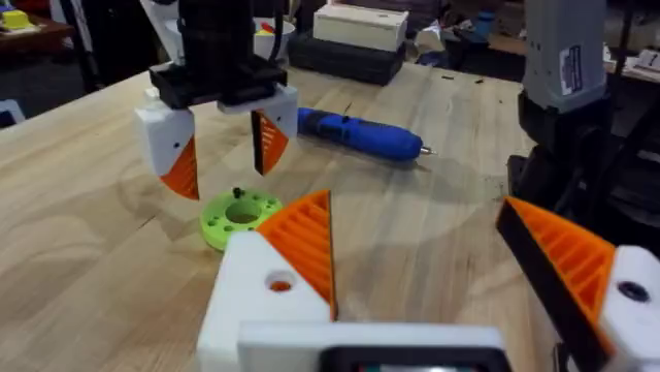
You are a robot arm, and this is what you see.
Which lies at a shorter distance from the camera: pixel (483, 48) or pixel (251, 23)? Format: JSON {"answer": "pixel (251, 23)"}
